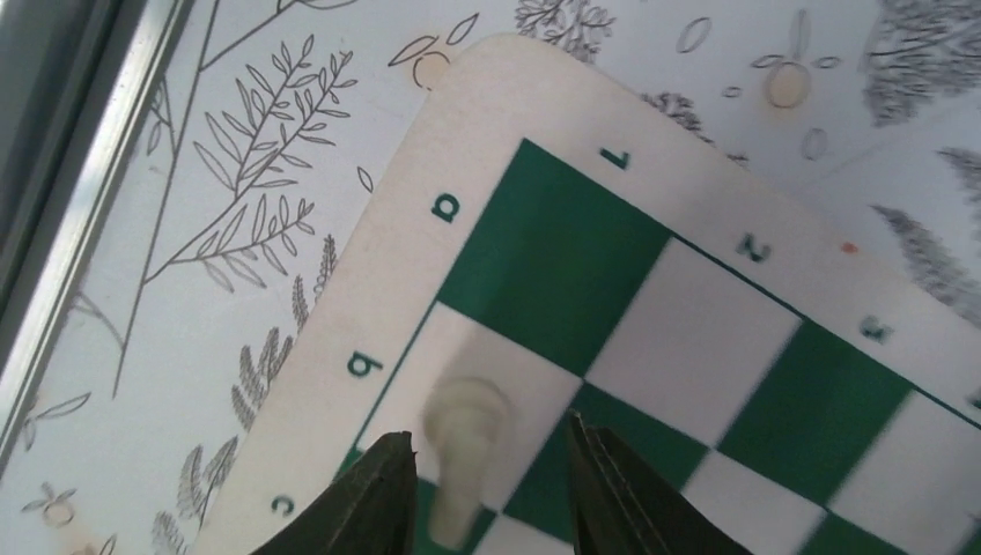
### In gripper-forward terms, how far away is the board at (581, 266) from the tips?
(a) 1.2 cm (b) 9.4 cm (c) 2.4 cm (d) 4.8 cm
c

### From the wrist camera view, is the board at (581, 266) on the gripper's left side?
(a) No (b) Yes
a

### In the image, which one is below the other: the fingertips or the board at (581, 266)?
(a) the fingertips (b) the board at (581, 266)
a

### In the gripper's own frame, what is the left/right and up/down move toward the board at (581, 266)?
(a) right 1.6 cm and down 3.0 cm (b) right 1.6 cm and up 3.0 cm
b

